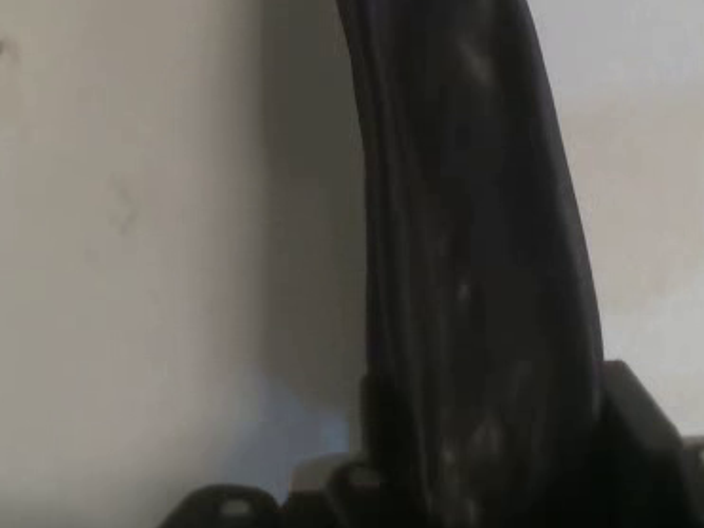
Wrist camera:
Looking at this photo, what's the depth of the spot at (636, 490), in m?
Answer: Around 0.153m.
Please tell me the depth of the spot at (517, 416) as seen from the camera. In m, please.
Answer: Around 0.164m.
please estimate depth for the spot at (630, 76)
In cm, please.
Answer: Around 25.7cm.
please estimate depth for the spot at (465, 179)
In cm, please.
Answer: Around 17.3cm.
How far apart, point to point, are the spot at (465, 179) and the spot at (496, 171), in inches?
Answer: Around 0.2in.
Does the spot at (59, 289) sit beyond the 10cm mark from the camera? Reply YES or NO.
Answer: YES.
